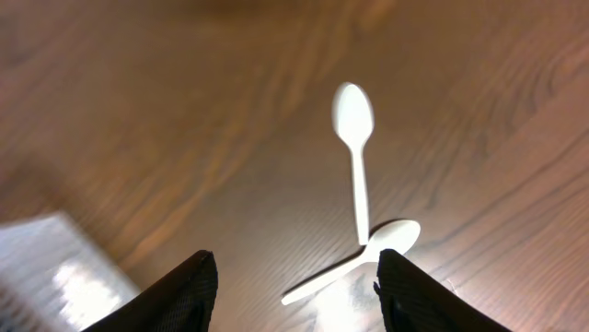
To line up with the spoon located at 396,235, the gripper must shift right.
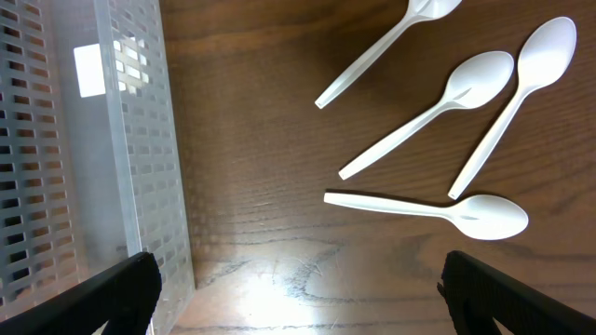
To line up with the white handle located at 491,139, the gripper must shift right.
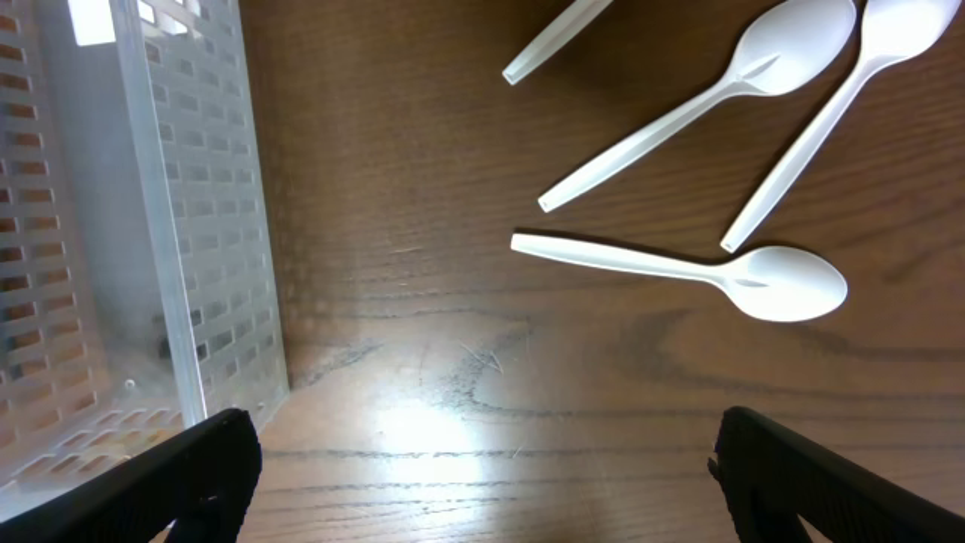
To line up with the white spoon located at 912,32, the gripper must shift right.
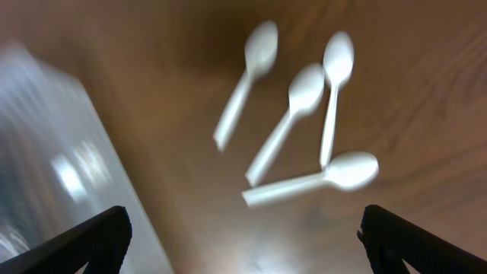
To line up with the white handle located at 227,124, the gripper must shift left.
